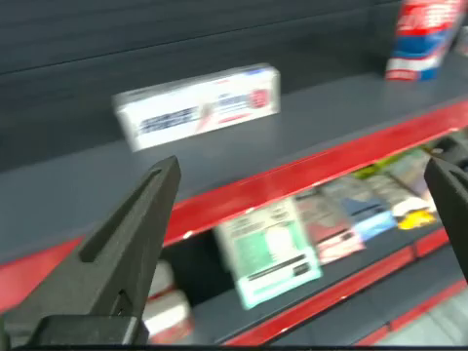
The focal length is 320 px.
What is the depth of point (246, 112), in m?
0.43
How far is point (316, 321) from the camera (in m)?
1.05
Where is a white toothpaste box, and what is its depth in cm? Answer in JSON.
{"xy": [198, 105], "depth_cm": 41.3}
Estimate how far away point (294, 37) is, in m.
0.64
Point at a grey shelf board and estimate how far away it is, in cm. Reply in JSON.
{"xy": [56, 204], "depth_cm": 36.0}
